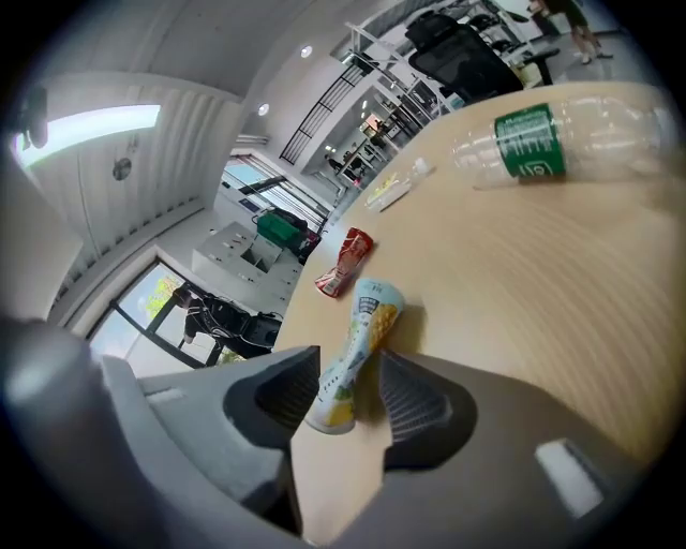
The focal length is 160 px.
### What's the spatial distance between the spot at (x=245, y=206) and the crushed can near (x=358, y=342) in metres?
3.894 metres

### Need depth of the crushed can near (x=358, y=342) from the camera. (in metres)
0.126 metres

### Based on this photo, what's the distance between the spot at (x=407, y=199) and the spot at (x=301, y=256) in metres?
3.081 metres

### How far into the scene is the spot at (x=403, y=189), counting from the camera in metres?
0.313 metres

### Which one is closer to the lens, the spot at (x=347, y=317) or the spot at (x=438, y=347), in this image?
The spot at (x=438, y=347)

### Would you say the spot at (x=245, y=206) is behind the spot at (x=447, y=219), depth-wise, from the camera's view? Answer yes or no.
Yes

